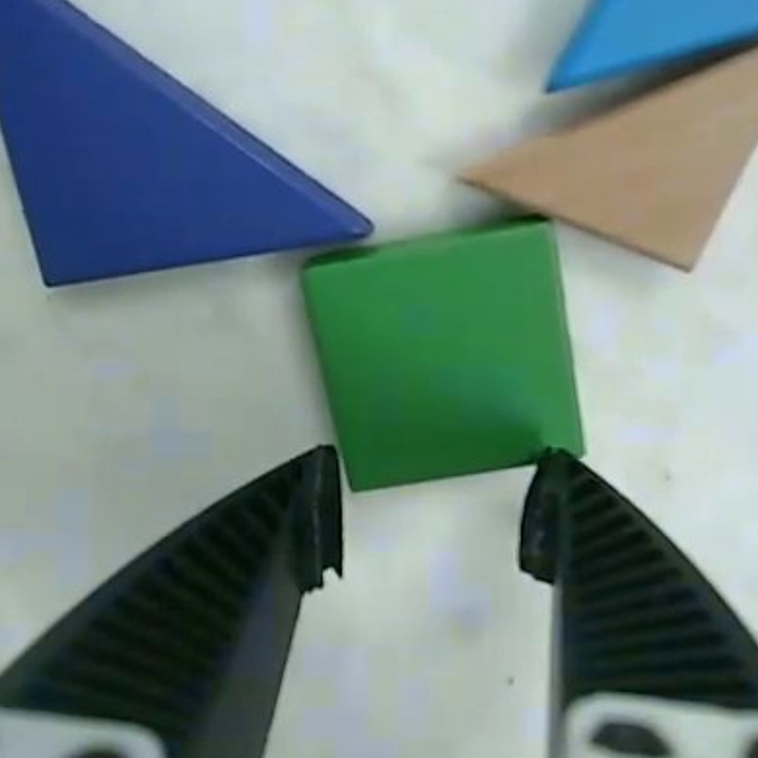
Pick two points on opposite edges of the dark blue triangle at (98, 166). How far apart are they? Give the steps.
True size: about 3.2 cm
Opposite edges: (35, 255), (167, 72)
Size in pixels = sqrt((167 - 35)^2 + (255 - 72)^2) = 226 px
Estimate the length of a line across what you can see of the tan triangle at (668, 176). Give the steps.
True size: about 2.2 cm
Opposite edges: (635, 96), (701, 254)
Size in pixels = sqrt((701 - 635)^2 + (254 - 96)^2) = 171 px
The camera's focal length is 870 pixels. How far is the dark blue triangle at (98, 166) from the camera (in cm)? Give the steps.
Distance from the camera = focal length * true size / size in pixels = 870 * 3.2 / 226 = 12.3 cm
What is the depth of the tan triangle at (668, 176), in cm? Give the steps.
Distance from the camera = focal length * true size / size in pixels = 870 * 2.2 / 171 = 11.2 cm
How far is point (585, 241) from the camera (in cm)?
12.5
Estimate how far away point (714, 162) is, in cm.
11.2
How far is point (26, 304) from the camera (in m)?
0.134
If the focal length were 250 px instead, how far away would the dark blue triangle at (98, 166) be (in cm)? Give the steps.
Distance from the camera = focal length * true size / size in pixels = 250 * 3.2 / 226 = 3.5 cm
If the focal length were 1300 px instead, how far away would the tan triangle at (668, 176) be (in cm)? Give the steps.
Distance from the camera = focal length * true size / size in pixels = 1300 * 2.2 / 171 = 16.7 cm
